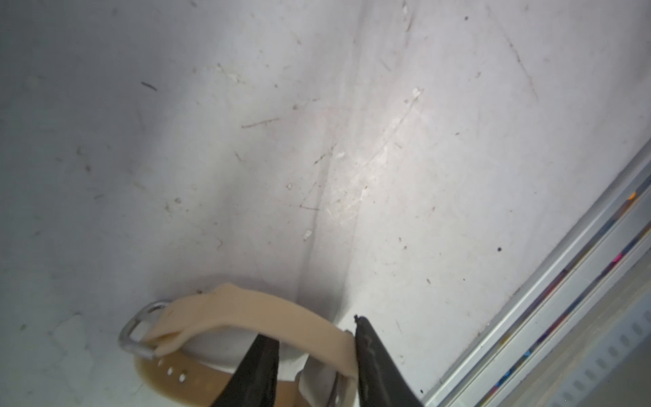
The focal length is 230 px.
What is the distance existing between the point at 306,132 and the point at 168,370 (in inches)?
3.89

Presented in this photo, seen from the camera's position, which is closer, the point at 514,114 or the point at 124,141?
the point at 124,141

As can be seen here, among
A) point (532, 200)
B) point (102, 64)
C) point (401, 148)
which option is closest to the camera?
point (102, 64)

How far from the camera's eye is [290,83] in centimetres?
7.5

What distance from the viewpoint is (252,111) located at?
75 millimetres

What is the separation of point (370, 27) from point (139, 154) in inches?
3.29

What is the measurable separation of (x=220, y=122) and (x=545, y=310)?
0.206 m

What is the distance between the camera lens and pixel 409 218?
99mm

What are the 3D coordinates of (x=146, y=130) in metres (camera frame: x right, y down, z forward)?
(-0.054, -0.020, 0.071)

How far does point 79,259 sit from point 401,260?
0.122m

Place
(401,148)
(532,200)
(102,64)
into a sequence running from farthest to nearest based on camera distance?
(532,200) > (401,148) > (102,64)

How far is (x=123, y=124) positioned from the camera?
6.9cm

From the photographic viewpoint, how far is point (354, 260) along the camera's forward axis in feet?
0.325

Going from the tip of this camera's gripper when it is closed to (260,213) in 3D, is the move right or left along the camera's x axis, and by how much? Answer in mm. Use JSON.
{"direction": "left", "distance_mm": 22}

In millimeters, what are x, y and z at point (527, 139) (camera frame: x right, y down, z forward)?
(90, -25, 99)

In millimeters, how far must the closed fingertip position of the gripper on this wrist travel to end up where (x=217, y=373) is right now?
49

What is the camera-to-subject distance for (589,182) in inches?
4.48

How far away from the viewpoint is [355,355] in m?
0.078

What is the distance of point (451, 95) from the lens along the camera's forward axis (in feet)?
0.285

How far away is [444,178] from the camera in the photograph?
9.6cm

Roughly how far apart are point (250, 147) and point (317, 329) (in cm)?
6.1

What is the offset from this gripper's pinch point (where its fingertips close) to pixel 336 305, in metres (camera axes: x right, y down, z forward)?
(0.007, -0.006, 0.009)

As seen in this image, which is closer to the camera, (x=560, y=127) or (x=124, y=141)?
(x=124, y=141)

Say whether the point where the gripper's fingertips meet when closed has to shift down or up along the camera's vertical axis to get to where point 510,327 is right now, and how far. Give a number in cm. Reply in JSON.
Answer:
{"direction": "down", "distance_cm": 2.2}

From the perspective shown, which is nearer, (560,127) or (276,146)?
(276,146)

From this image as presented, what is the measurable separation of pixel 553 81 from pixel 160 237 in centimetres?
16.4

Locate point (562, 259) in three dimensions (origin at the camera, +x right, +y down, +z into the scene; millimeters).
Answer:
(137, 31, 129)
